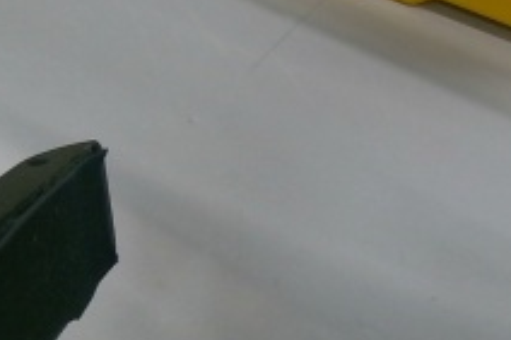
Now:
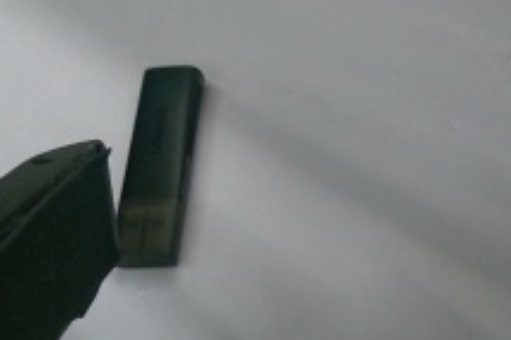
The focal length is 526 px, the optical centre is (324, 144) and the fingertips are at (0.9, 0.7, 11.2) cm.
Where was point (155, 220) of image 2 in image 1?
out of view
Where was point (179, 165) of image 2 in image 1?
out of view
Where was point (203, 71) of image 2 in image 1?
out of view
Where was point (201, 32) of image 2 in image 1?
out of view
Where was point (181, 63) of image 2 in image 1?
out of view
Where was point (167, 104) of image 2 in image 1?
out of view
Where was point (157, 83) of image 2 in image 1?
out of view
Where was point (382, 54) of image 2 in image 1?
[138, 57]
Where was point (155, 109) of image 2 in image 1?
out of view
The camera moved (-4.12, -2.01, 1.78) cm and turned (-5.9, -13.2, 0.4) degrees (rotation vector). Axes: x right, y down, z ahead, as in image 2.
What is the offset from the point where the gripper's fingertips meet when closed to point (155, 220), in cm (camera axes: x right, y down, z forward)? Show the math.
Match in image 1: out of view, so can't triangulate
Depth ≈ 13.3 cm
Right of the camera = (x - centre x) × depth / focal length = (155 - 324) × 13.3 / 526 = -4.3 cm
Down from the camera = (y - centre y) × depth / focal length = (220 - 144) × 13.3 / 526 = 1.9 cm
Offset = (right, down, depth) - fingertips = (-4.3, 1.9, 13.3) - (0.9, 0.7, 11.2) = (-5.2, 1.2, 2.1) cm
Between the fingers? no
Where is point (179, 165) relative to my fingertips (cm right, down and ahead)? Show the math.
Match in image 1: out of view, so can't triangulate
Depth ≈ 14.1 cm
Right of the camera = (x - centre x) × depth / focal length = (179 - 324) × 14.1 / 526 = -3.9 cm
Down from the camera = (y - centre y) × depth / focal length = (165 - 144) × 14.1 / 526 = 0.6 cm
Offset = (right, down, depth) - fingertips = (-3.9, 0.6, 14.1) - (0.9, 0.7, 11.2) = (-4.8, -0.1, 2.9) cm
Between the fingers? no
